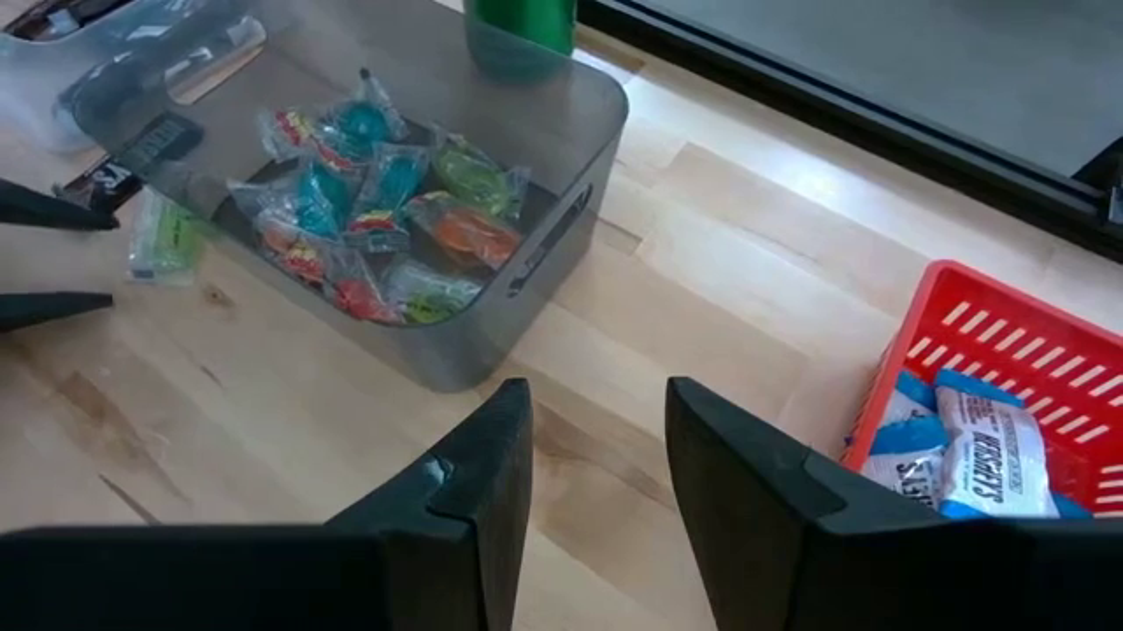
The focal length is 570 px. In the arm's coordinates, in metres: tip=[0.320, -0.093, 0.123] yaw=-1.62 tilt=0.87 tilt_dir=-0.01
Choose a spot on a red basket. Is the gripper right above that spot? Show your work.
Red basket: pixel (979, 330)
Going straight down, the gripper lands at: (599, 521)
Error right in the picture ≈ 0.153 m
Error up in the picture ≈ 0.067 m
Picture right, in the arm's axes = (cos(yaw), sin(yaw)) = (cos(-1.62), sin(-1.62)) = (-0.049, -0.999)
Picture up, in the arm's axes = (-sin(yaw), cos(yaw)) = (0.999, -0.049)
Move = error right × picture right + error up × picture up = 0.153 × (-0.049, -0.999) + 0.067 × (0.999, -0.049) = (0.059, -0.156) m
New position = tip + move = (0.320, -0.093) + (0.059, -0.156) = (0.379, -0.249) m
Length of the move = √(0.059² + (-0.156)²) = 0.167 m
Lined up (within 0.02 m)? 0.167 ≥ 0.02, so no
